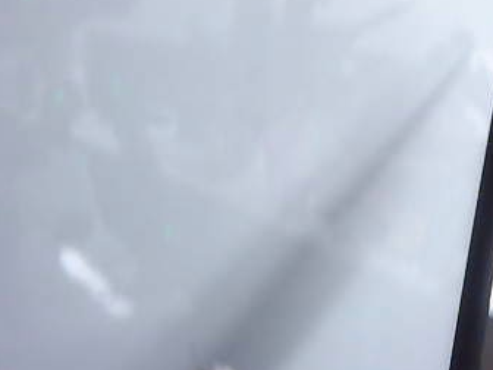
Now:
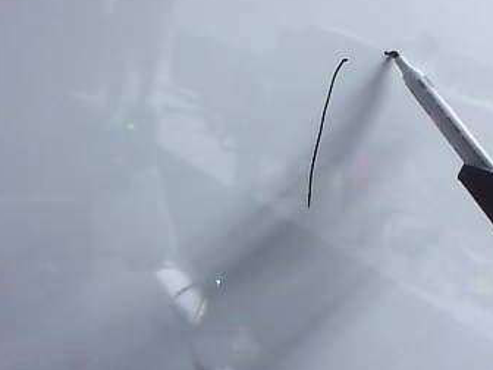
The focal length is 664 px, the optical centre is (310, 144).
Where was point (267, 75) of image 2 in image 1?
out of view
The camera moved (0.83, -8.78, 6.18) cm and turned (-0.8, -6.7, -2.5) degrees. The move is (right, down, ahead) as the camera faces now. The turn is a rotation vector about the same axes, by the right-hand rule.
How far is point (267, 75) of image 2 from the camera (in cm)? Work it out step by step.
Match in image 1: out of view, so can't triangulate
Depth ≈ 40.2 cm
